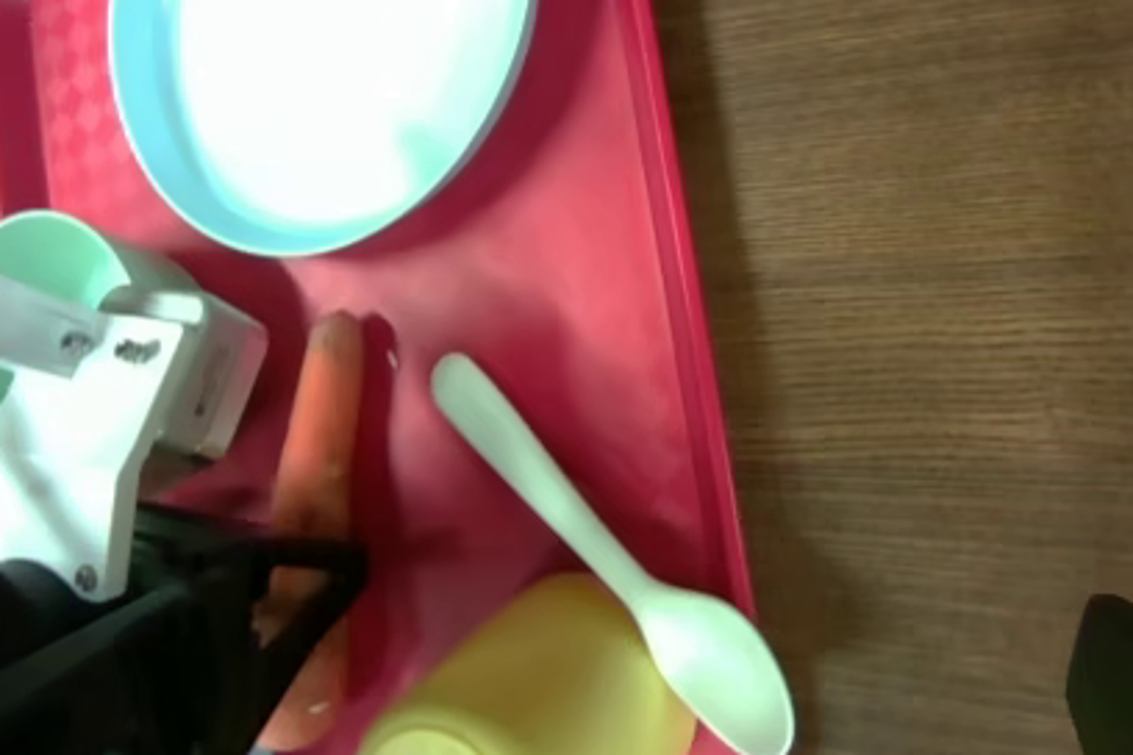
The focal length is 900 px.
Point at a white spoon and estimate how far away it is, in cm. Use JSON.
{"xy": [706, 642], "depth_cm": 24.5}
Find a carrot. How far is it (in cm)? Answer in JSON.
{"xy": [309, 501], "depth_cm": 30.3}
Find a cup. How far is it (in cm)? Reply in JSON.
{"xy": [545, 723], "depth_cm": 21.6}
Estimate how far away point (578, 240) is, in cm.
29.0
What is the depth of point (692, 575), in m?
0.27
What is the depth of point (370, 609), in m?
0.32
